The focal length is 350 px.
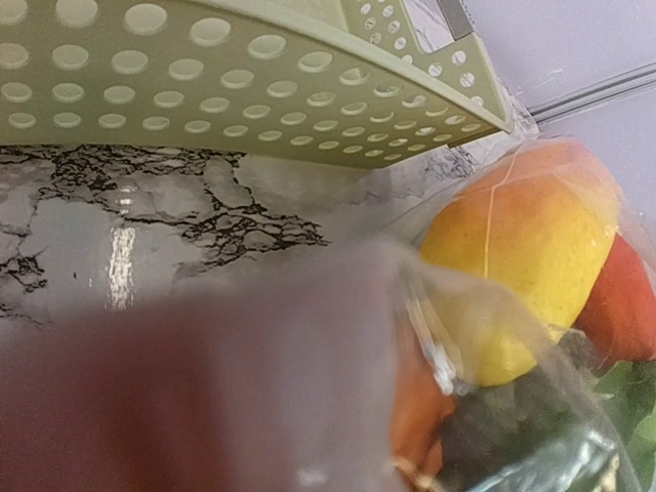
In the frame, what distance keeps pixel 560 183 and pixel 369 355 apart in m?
0.122

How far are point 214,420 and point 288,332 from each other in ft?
0.158

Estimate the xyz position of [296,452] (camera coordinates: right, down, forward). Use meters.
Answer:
(-0.016, 0.086, 0.132)

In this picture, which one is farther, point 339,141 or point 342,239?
point 342,239

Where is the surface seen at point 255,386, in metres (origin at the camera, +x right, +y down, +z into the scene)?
(-0.031, 0.053, 0.128)

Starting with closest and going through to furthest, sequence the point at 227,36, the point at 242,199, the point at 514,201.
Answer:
the point at 227,36, the point at 514,201, the point at 242,199

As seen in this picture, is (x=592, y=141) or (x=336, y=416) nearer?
(x=336, y=416)

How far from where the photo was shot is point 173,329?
112mm

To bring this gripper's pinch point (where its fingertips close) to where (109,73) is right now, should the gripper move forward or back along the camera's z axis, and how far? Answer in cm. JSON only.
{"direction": "back", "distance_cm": 2.9}

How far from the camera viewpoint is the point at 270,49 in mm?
72

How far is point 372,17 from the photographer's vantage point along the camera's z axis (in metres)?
0.195

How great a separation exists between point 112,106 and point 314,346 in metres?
0.122

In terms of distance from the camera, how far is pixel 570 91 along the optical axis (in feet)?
1.724

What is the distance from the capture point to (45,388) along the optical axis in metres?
0.078

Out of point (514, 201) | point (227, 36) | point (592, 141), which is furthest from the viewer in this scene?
point (592, 141)

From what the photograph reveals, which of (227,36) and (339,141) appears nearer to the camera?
(227,36)

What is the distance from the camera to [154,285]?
11.0 cm

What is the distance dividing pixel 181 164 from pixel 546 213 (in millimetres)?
126

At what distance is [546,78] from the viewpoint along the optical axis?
1.643 feet

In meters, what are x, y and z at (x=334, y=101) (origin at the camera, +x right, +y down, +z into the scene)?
(0.000, -0.049, 0.105)

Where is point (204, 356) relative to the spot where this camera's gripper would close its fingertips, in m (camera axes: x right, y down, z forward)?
(-0.049, -0.015, 0.024)

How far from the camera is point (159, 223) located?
11.5cm

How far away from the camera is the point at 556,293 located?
7.3 centimetres

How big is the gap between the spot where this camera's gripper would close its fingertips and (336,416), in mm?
61

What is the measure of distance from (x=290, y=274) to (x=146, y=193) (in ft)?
0.227

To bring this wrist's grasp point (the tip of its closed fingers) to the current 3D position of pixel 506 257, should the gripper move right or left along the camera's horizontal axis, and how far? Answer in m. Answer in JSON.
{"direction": "right", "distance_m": 0.042}

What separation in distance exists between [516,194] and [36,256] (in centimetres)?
14.8
